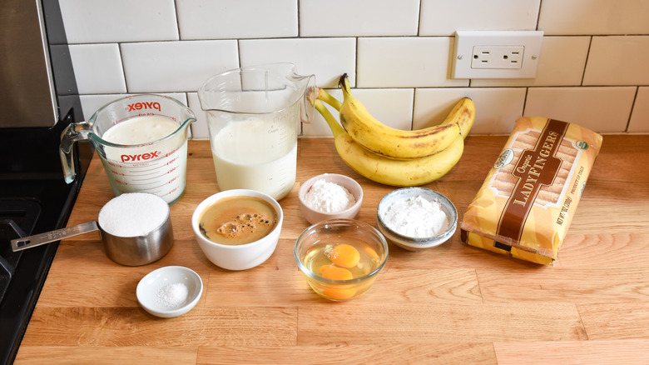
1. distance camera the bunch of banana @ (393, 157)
approx. 39.6 inches
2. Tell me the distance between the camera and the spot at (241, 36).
approx. 40.3 inches
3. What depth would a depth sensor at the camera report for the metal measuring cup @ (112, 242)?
approx. 35.3 inches
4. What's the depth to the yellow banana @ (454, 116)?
approx. 41.7 inches
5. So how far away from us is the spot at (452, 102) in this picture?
approx. 42.6 inches
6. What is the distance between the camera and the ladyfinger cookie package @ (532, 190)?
approx. 37.0 inches
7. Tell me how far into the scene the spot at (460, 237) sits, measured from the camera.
approx. 37.3 inches
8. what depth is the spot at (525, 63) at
approx. 41.2 inches
